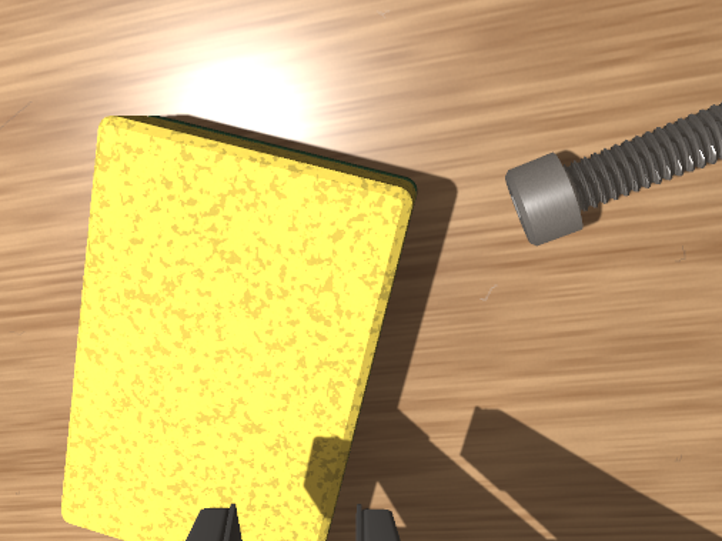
true distance the bolt at (651, 157) to point (217, 144): 9.2 centimetres.
nearest to cam (point (415, 263)|point (250, 259)): Point (250, 259).
distance camera to the bolt at (651, 157): 12.9 centimetres.
point (622, 400) distance from lens: 15.8 centimetres.
depth to the sponge at (226, 337): 14.1 centimetres.
which farther point (217, 144) or point (276, 143): Point (276, 143).
point (284, 19) distance from viewpoint: 14.7 centimetres.
